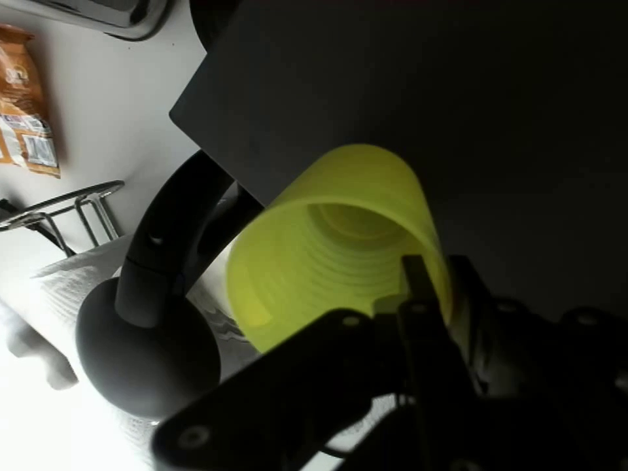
Query: The black kettle seen at (151,354) — depth?
Result: The z-distance from the camera to the black kettle seen at (151,354) is 338 mm.
Query: Check if the spot at pixel (23,108) is closer to camera than the spot at pixel (615,286). (Y/N)
Result: N
Query: From where this photo was taken, how far away is the spot at pixel (572,288)?
Result: The distance between the camera and the spot at pixel (572,288) comes out to 226 mm.
Query: Camera distance of the cup seen at (343,261)?
Result: The cup seen at (343,261) appears at a camera distance of 220 mm.
Query: The spot at pixel (504,197) vs the spot at pixel (343,322), which is nearer the lens?
Result: Of the spot at pixel (504,197) and the spot at pixel (343,322), the lower depth value goes to the spot at pixel (343,322).
Query: Camera distance of the spot at pixel (205,310)?
Result: The range from the camera to the spot at pixel (205,310) is 507 mm.
Query: In this picture, how far from the camera is the spot at pixel (122,215)?
Result: From the lens, the spot at pixel (122,215) is about 553 mm away.
